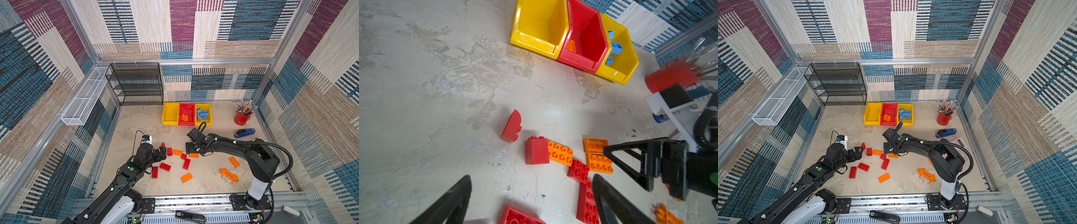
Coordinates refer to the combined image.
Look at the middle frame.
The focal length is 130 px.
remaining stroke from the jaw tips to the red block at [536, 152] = 9.5 centimetres
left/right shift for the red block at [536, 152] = right 1.1 centimetres
